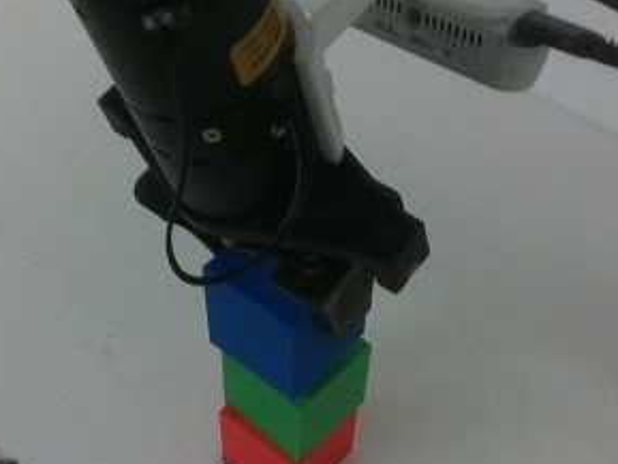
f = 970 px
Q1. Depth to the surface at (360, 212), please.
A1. Maybe 12.3 inches.

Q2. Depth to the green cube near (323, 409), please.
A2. Maybe 17.3 inches.

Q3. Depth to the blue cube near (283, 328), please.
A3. Maybe 14.8 inches.

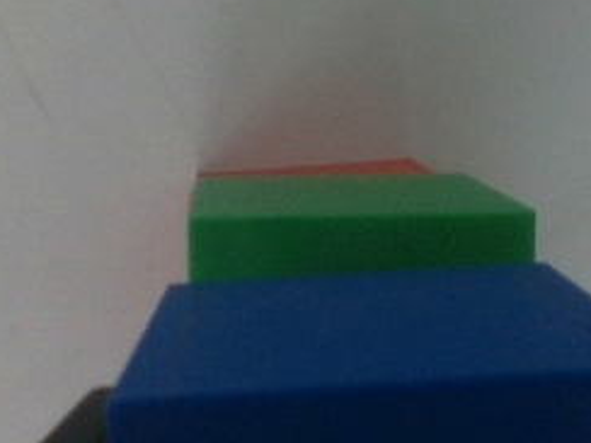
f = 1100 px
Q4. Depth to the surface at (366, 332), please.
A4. Maybe 5.0 inches.

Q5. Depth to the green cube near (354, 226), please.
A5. Maybe 7.0 inches.

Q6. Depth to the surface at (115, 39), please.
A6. Maybe 9.6 inches.

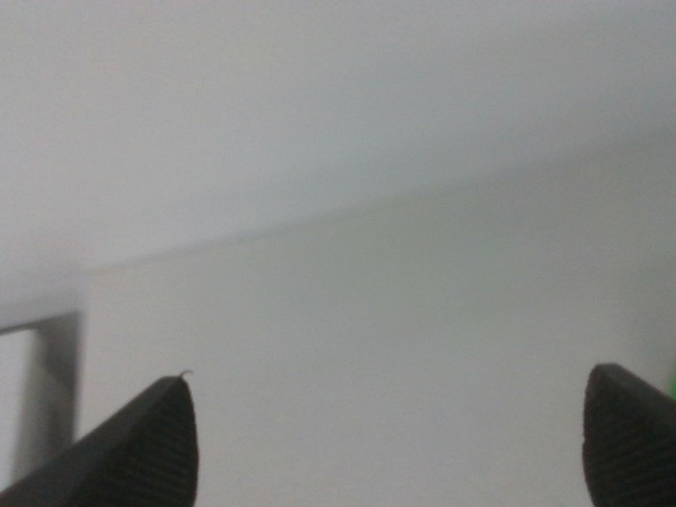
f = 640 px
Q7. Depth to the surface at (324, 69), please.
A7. Maybe 22.8 inches.

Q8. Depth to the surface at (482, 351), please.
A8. Maybe 22.4 inches.

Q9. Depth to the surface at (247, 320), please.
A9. Maybe 24.8 inches.

